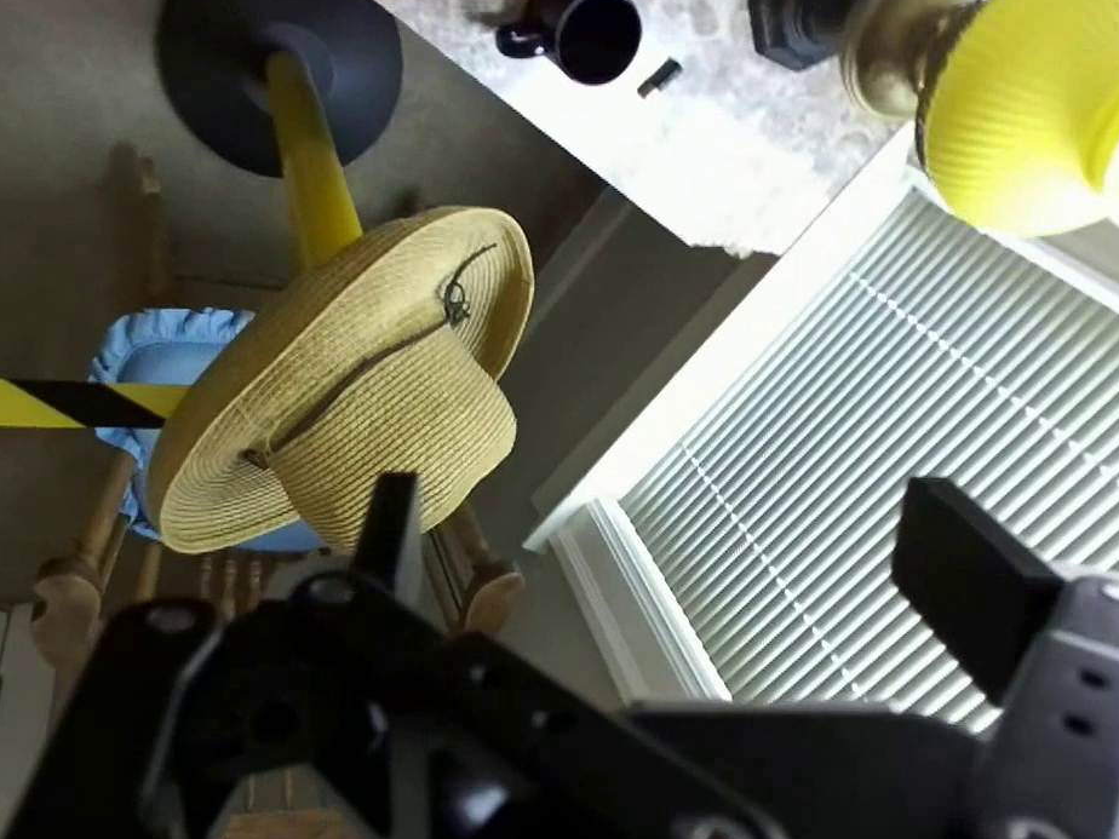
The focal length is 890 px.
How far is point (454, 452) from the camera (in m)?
0.53
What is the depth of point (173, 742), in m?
0.09
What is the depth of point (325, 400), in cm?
51.3
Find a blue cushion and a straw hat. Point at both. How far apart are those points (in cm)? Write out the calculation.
Blue cushion: pixel (161, 346), depth ≈ 104.8 cm
Straw hat: pixel (344, 395), depth ≈ 51.0 cm
Difference in the image plane ≈ 31.0 cm
Depth difference = 104.8 - 51.0 = 53.8 cm
Distance = sqrt(difference in the image plane^2 + depth difference^2) = sqrt(31.0^2 + 53.8^2) = 62.1 cm
